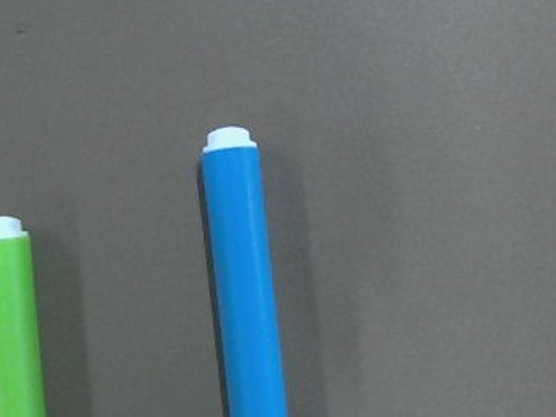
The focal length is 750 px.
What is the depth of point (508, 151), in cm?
21.3
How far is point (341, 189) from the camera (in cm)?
21.4
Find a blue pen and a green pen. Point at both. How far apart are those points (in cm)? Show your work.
Blue pen: pixel (233, 181), depth ≈ 20.3 cm
Green pen: pixel (2, 262), depth ≈ 20.2 cm
Offset in the image plane ≈ 6.6 cm
Depth offset = 20.3 − 20.2 = 0.1 cm
Distance = √(offset in the image plane² + depth offset²) = √(6.6² + 0.1²) = 6.6 cm
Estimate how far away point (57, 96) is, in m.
0.218
